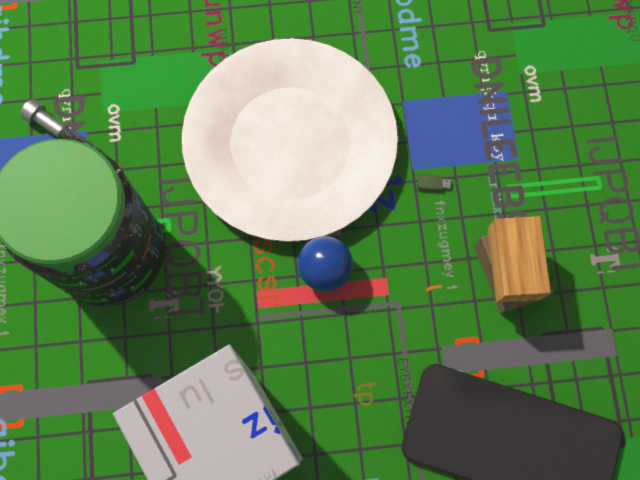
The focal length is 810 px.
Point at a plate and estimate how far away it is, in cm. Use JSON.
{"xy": [289, 139], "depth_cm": 67.2}
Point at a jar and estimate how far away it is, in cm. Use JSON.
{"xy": [78, 222], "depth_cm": 50.7}
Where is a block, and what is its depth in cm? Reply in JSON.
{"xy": [518, 259], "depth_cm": 59.2}
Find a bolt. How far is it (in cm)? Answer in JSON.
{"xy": [49, 122], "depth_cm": 66.1}
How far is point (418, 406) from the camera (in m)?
0.62
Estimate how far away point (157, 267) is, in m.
0.63
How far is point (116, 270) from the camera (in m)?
0.55
